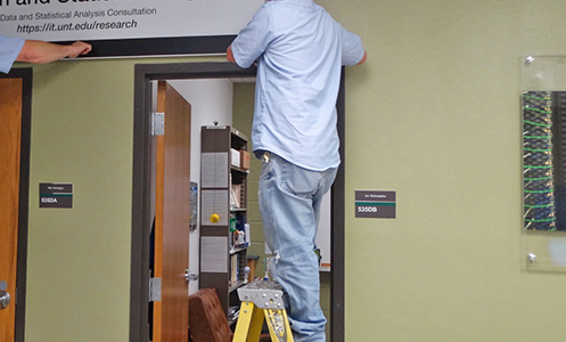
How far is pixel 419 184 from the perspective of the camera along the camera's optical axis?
9.89 feet

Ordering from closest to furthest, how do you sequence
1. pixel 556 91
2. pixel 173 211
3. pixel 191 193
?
1. pixel 556 91
2. pixel 173 211
3. pixel 191 193

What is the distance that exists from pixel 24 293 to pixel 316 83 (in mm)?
1818

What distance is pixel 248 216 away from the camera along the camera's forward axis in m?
7.11

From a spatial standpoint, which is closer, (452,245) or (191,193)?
(452,245)

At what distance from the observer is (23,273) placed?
10.3ft

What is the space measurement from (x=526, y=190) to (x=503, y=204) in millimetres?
112

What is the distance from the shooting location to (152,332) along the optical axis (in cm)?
333

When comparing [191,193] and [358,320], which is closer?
[358,320]

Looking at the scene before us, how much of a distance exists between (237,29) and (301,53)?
609 millimetres

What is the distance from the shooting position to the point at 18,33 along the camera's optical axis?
319cm

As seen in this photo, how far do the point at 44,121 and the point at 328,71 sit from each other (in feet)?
4.95

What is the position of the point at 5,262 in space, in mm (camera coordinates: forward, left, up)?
(3146, 1410, -467)

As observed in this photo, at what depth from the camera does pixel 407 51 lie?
3038mm

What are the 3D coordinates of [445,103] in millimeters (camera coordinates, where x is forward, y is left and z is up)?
(3016, -739, 313)

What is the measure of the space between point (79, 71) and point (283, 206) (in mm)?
1395

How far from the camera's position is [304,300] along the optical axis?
98.5 inches

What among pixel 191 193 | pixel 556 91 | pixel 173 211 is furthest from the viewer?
pixel 191 193

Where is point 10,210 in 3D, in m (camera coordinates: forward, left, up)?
(3.16, 1.39, -0.20)

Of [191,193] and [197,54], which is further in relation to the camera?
[191,193]

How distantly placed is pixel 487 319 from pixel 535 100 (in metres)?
0.99

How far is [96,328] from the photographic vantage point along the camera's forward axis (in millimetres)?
3112

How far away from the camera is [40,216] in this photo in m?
3.17
